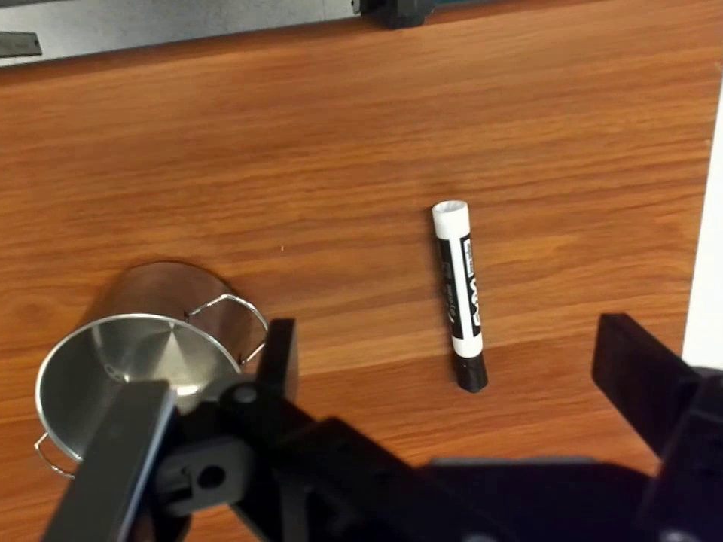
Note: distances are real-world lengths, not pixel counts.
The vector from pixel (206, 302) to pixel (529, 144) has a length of 19.2 centimeters.
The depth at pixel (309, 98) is 28.4 centimeters.
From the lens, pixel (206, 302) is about 27.7 centimeters away.
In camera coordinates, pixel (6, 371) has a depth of 32.1 centimeters.
